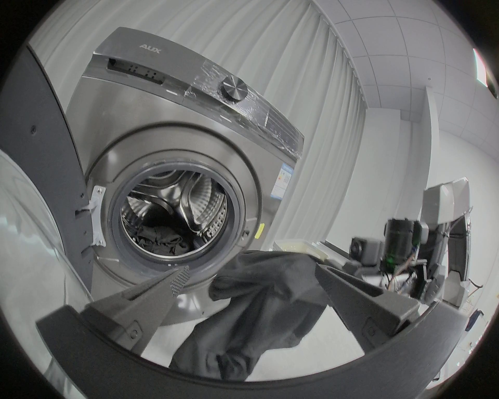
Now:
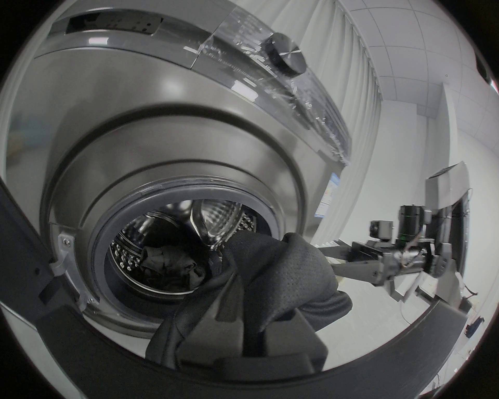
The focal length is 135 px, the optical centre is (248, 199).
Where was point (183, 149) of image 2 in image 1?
[177, 143]
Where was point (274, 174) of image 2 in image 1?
[231, 161]
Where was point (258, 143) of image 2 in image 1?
[220, 142]
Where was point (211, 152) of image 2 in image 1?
[191, 146]
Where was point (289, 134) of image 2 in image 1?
[239, 136]
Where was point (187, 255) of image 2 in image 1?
[175, 232]
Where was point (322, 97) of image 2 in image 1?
[266, 110]
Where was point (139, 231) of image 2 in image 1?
[138, 215]
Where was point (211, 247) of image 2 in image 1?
[197, 233]
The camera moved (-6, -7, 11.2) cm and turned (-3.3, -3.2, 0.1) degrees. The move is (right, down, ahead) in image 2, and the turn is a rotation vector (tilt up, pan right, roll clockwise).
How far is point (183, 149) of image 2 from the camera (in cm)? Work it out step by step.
Match in image 1: (177, 143)
Lens distortion: too large to triangulate
Estimated depth ≈ 11.3 cm
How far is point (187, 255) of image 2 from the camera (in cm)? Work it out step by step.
Match in image 1: (175, 232)
Lens distortion: too large to triangulate
Estimated depth ≈ 37.7 cm
